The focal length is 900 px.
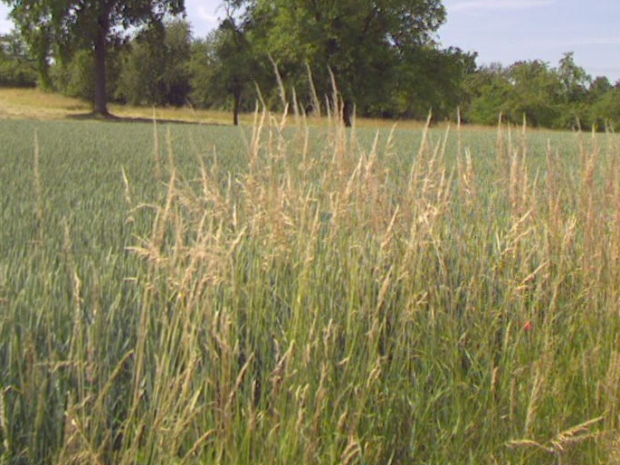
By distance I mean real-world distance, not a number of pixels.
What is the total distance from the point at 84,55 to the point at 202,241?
6767 cm

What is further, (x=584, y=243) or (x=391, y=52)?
(x=391, y=52)

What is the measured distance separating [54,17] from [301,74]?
54.5 ft

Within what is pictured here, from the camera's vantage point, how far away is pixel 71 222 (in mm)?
5364

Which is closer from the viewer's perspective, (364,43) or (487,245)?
(487,245)

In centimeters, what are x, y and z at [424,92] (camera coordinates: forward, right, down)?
(5863, 733, -867)

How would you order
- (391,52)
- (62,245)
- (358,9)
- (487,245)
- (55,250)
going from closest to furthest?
(55,250)
(62,245)
(487,245)
(358,9)
(391,52)

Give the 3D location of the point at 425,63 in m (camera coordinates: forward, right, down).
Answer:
(59.90, 7.56, -10.70)

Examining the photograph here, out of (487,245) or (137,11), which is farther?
(137,11)

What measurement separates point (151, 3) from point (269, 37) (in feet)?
52.9

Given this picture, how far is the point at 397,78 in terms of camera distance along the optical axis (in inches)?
2223

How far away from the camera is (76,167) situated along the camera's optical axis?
945cm

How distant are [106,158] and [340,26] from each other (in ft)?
156

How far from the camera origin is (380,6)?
197 ft

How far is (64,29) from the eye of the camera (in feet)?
194

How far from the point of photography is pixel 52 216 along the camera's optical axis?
560 cm

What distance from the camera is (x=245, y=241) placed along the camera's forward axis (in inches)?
206

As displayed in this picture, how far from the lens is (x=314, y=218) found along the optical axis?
6597 mm

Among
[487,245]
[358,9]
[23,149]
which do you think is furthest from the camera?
[358,9]

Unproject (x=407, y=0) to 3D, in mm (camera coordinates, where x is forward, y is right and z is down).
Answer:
(62073, 6720, -15392)

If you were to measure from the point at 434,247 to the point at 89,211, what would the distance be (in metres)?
2.17

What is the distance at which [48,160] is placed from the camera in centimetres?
1075

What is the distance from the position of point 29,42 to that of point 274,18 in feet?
61.7
